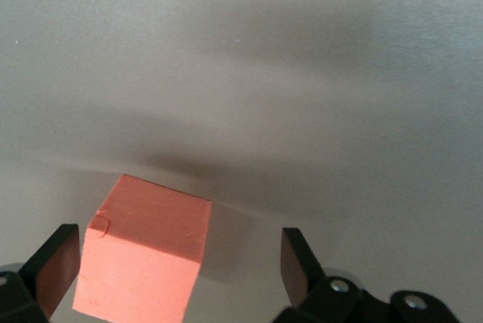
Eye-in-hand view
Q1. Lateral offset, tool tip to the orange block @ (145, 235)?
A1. Best guess: 2.0 cm to the left.

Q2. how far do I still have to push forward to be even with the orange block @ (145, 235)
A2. 1.9 cm from the fingertips.

